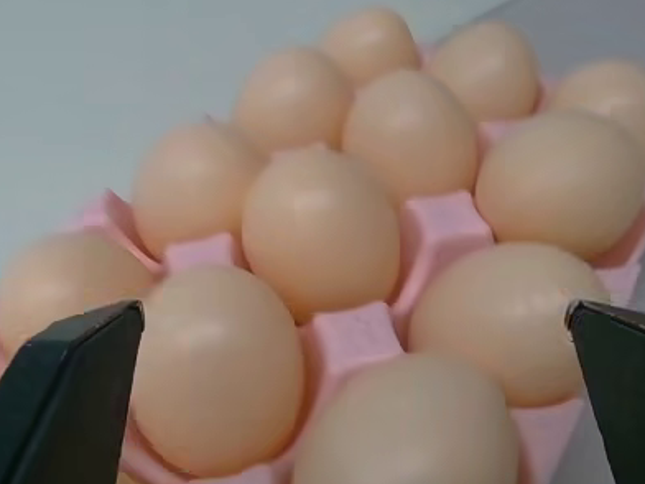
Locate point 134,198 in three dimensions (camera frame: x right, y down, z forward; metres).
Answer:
(-0.052, -0.012, 0.177)

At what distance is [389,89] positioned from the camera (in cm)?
19.2

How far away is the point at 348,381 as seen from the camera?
0.132 meters

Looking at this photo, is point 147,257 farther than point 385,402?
Yes

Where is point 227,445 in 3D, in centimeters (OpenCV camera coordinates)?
(-1.8, 3.9, 12.0)

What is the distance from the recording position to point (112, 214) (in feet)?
0.574

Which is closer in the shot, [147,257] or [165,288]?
[165,288]

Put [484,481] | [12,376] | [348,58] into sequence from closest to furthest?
1. [12,376]
2. [484,481]
3. [348,58]

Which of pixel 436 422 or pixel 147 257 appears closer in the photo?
pixel 436 422

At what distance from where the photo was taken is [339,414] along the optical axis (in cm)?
11.9

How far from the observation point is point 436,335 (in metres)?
0.143

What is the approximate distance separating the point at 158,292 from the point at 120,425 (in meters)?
0.051

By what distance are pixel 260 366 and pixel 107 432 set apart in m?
0.044

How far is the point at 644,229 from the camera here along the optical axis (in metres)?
0.172

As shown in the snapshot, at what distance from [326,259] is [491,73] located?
0.329 ft

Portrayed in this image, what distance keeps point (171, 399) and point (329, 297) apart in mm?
43

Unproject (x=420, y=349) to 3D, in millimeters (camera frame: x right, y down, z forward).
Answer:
(22, 24, 145)

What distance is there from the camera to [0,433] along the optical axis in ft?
0.206

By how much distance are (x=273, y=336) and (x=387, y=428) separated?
0.029 meters

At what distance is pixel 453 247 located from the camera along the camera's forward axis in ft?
0.532

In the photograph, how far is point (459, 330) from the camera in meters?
0.140

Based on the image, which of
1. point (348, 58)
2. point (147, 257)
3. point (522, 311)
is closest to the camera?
point (522, 311)

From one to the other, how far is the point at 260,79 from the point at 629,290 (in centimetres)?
12.3
